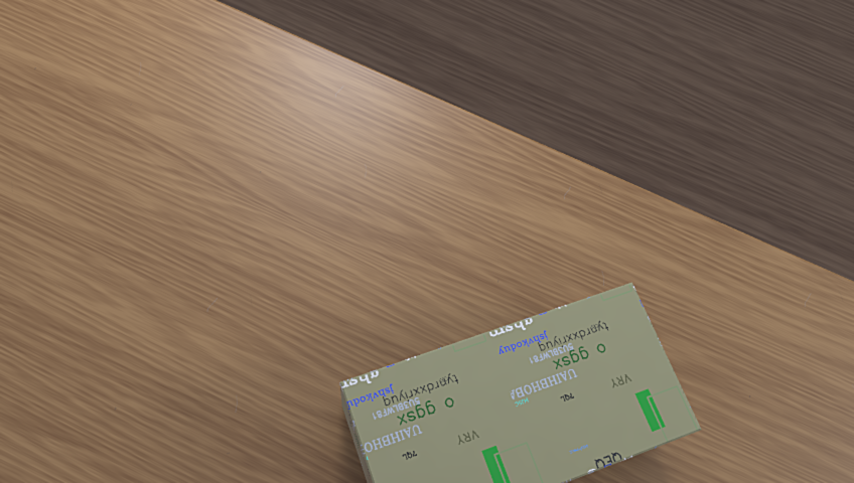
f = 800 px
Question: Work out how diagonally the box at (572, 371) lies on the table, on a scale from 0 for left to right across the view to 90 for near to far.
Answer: 20°.

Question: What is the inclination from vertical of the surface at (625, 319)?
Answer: 90°.

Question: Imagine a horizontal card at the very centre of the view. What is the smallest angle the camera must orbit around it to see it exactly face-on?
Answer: 22°.

